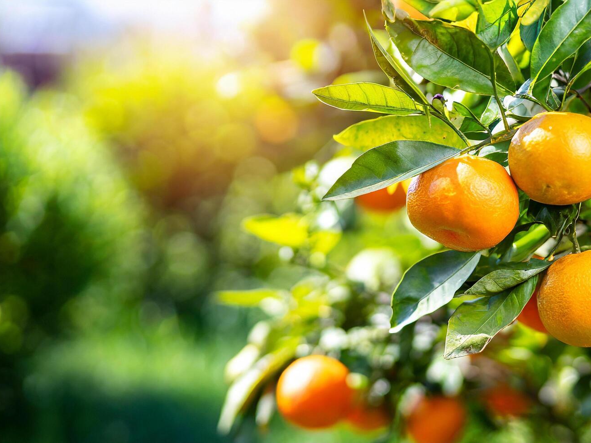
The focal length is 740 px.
Please check if the orange fruit located at 464,203's width goes beyond 14 centimeters.
[a] No [b] Yes
a
Estimate the distance that separates the orange fruit located at 464,203 and the green leaf located at 388,166.
[a] 3.4 centimeters [b] 7.0 centimeters [c] 2.4 centimeters [d] 4.9 centimeters
d
Before I go further, how long is the green leaf located at 388,166?
[a] 7.6 centimeters [b] 5.2 centimeters
a
